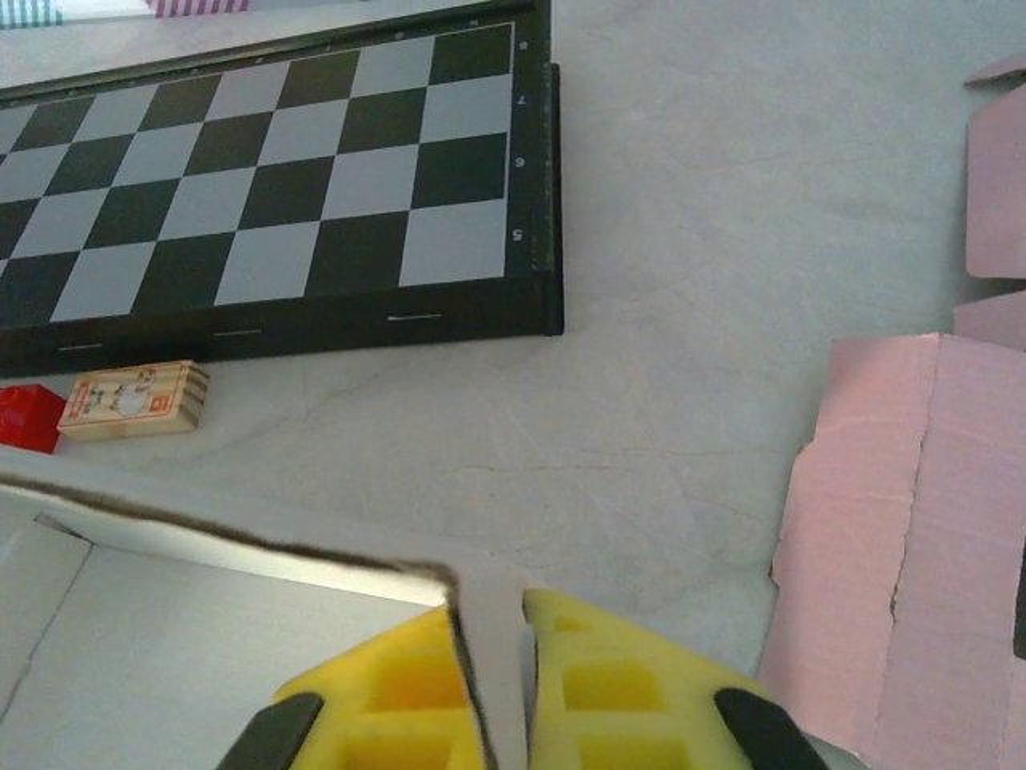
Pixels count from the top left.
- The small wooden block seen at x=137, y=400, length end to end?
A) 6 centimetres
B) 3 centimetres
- A) 6 centimetres
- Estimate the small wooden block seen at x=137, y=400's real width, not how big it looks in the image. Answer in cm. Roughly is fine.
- 3 centimetres.
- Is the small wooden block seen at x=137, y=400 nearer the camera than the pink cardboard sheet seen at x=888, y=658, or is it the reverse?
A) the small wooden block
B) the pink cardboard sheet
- B) the pink cardboard sheet
